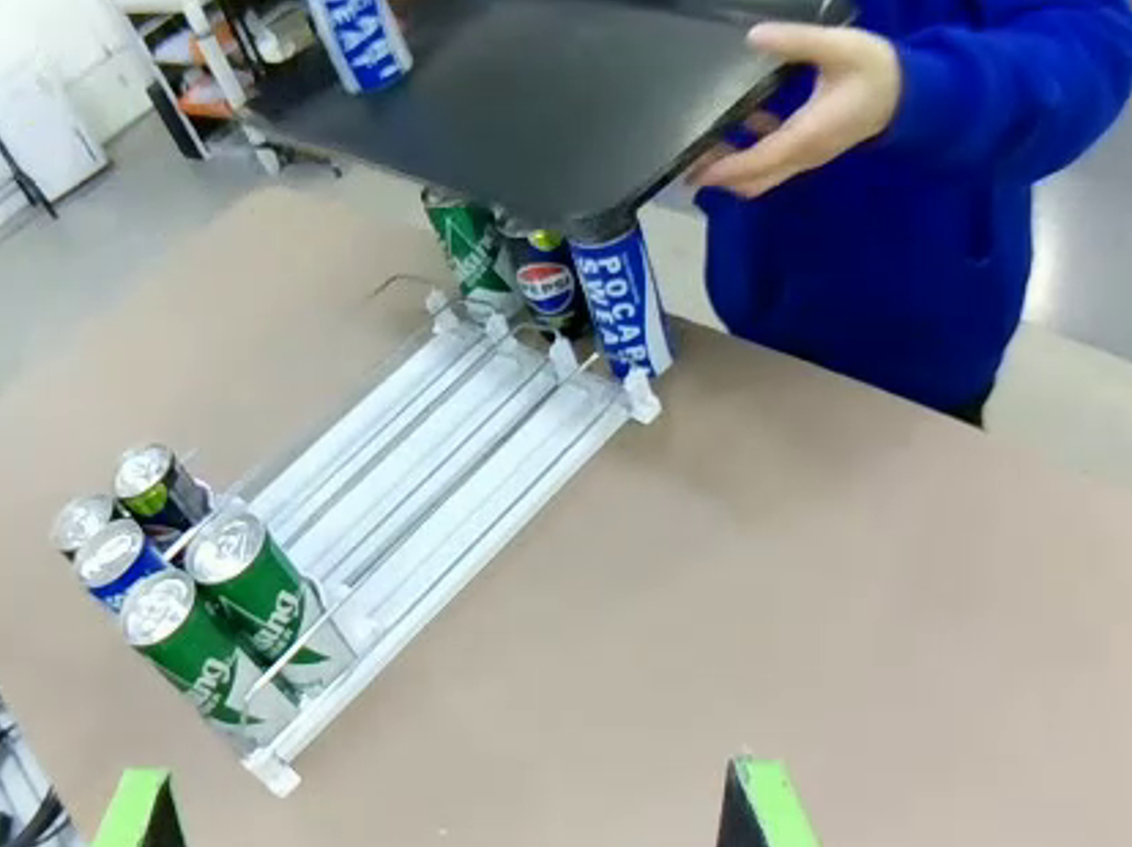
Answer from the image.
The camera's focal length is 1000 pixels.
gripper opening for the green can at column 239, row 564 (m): 0.050
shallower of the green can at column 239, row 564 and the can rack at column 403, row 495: green can
